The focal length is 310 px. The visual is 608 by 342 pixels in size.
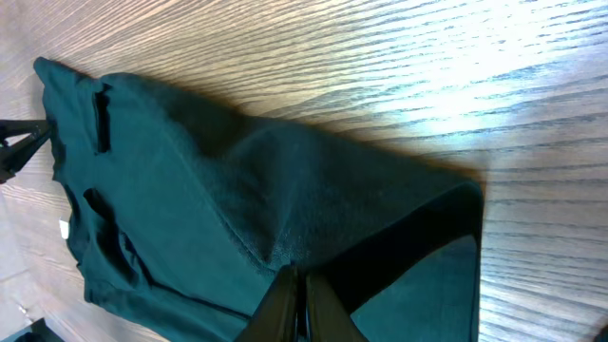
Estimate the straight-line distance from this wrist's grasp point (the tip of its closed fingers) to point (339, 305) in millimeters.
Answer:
30

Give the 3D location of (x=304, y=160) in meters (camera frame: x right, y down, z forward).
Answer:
(0.002, -0.006, 0.211)

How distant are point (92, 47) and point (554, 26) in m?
0.45

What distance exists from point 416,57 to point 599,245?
0.435 ft

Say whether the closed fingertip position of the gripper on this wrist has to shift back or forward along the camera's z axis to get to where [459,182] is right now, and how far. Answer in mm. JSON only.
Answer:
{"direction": "forward", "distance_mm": 78}

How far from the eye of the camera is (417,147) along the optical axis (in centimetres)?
18.8

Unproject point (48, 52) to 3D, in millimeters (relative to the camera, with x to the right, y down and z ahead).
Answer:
(-369, -171, 447)

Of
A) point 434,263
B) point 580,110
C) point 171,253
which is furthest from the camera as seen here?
point 171,253

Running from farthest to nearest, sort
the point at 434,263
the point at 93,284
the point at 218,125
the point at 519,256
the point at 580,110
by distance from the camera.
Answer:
the point at 93,284 → the point at 218,125 → the point at 434,263 → the point at 519,256 → the point at 580,110

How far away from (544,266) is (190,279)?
0.34 metres

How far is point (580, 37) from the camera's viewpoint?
13.7 cm

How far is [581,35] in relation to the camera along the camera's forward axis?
0.449 ft

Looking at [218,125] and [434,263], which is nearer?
[434,263]

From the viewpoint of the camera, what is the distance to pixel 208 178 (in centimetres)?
23.7

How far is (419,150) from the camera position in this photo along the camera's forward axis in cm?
18.8

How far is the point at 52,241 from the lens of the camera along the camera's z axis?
25.86 inches

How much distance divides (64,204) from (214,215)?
432 mm

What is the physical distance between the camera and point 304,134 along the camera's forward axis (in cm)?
22.0

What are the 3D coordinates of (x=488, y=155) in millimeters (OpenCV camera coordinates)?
(103, -8, 168)

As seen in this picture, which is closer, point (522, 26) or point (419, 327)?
point (522, 26)

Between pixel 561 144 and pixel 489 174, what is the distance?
0.03 meters

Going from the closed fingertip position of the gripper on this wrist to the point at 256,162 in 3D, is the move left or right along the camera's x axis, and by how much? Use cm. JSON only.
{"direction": "left", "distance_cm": 3.4}

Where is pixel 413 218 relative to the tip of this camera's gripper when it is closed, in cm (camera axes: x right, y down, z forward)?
(6.5, -0.7, 8.2)

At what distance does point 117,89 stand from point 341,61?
27.1 centimetres

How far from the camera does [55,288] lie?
2.431ft

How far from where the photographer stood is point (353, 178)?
196 mm

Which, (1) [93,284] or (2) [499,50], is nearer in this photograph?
(2) [499,50]
